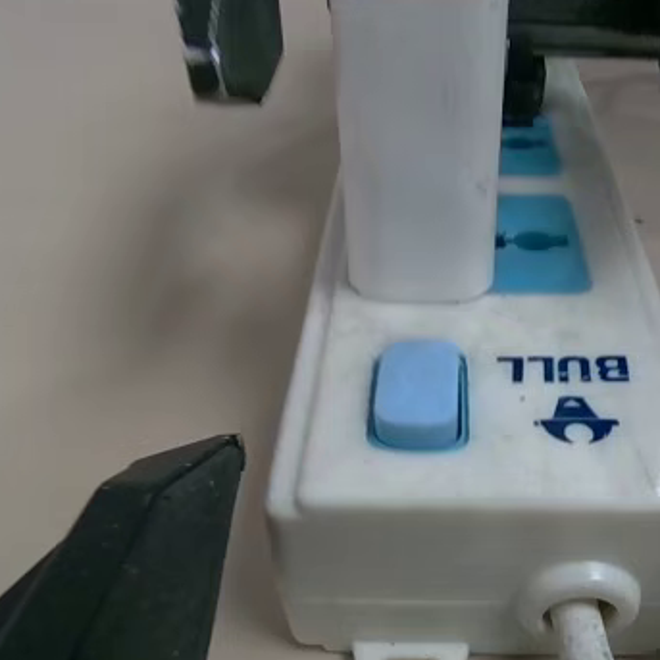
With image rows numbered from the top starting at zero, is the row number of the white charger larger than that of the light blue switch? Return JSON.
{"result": "no"}
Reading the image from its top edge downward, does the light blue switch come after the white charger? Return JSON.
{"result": "yes"}
